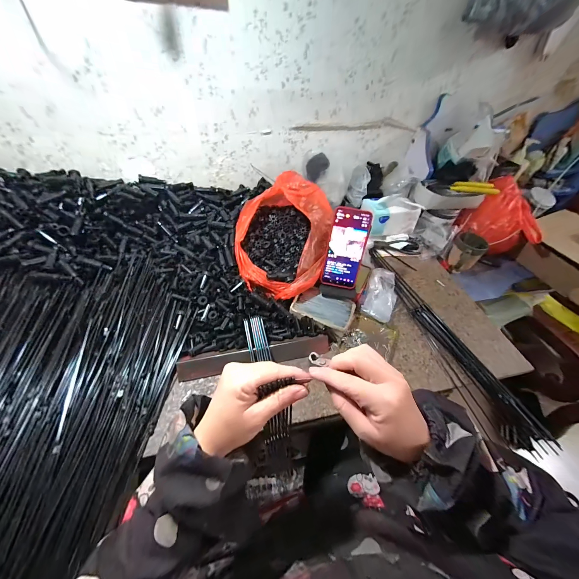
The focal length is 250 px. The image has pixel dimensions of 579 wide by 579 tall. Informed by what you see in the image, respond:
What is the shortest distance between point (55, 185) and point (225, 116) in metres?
0.440

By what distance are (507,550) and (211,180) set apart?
2.854 ft

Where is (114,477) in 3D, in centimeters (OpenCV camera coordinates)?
(-25.0, 26.8, 35.2)

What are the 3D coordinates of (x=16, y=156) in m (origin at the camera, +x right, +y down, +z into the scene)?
(-0.648, -0.316, 0.584)

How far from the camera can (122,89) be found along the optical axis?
1.785 ft

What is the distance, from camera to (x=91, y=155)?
0.621 metres

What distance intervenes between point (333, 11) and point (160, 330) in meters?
0.758

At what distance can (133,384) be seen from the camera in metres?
0.417

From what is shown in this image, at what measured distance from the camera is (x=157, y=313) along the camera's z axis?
0.499 meters

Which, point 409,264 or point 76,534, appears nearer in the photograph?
point 76,534

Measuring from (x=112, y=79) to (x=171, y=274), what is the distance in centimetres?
43.2

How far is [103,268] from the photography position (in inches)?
22.37

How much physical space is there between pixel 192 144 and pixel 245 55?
0.771ft

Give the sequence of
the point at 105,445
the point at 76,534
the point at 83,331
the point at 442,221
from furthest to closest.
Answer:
the point at 442,221, the point at 83,331, the point at 105,445, the point at 76,534

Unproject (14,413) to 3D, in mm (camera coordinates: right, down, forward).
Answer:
(-426, 193, 382)

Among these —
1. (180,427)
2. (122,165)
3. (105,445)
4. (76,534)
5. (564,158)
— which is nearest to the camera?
(180,427)

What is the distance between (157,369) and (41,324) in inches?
9.83

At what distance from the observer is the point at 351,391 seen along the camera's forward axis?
224 millimetres

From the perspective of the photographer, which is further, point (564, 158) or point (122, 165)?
point (564, 158)

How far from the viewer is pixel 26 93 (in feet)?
1.683

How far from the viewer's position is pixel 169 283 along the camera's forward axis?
21.39 inches

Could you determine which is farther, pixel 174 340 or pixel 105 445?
pixel 174 340

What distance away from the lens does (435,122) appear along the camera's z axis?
0.767 meters
